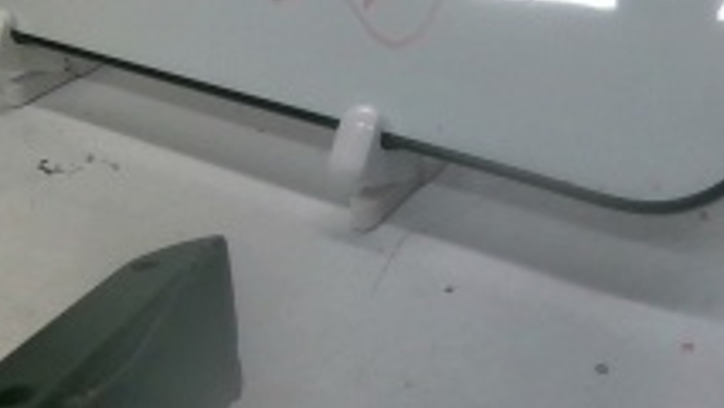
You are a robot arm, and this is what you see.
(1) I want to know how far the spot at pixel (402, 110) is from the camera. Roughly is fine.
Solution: about 21 cm
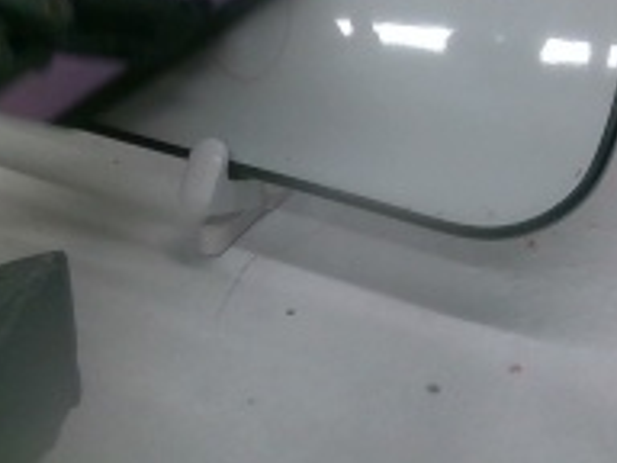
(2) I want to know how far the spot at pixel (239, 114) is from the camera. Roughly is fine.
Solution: about 21 cm
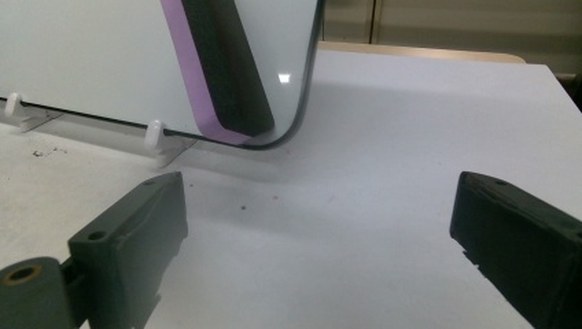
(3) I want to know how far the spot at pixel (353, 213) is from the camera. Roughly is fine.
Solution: about 18 cm
